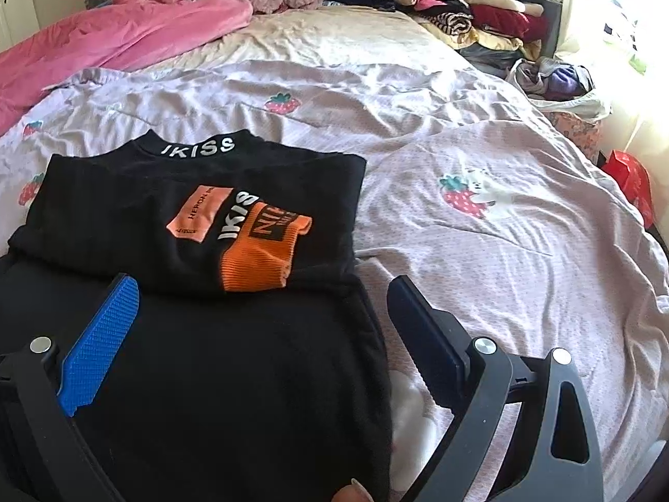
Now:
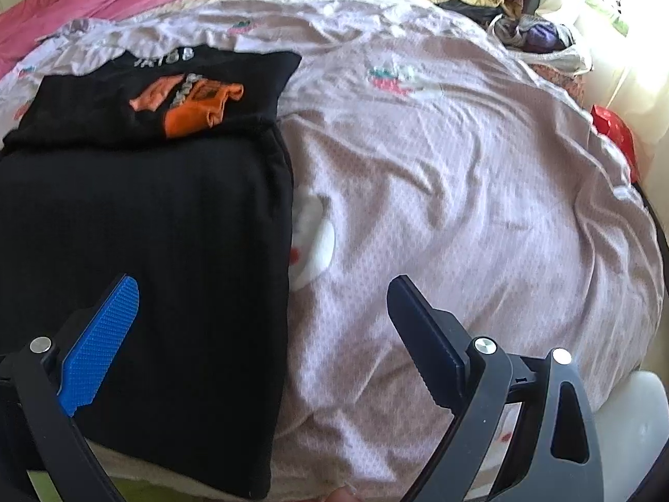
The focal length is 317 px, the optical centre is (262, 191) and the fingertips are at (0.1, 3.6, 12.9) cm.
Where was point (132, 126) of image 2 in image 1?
[174, 265]
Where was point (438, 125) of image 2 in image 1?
[519, 261]
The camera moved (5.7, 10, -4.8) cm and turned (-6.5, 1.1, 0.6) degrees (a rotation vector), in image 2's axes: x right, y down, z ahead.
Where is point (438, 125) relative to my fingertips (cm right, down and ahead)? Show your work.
Match in image 1: (519, 261)
Lens distortion: too large to triangulate
Depth by eye ≈ 27.1 cm
Right of the camera ≈ 17.2 cm
Down from the camera ≈ -6.4 cm
From the fingertips = (right, down, depth) - fingertips = (17.2, -6.4, 27.1) - (0.1, 3.6, 12.9) = (17.1, -10.0, 14.2) cm
Would closing now pinch that exact spot? no
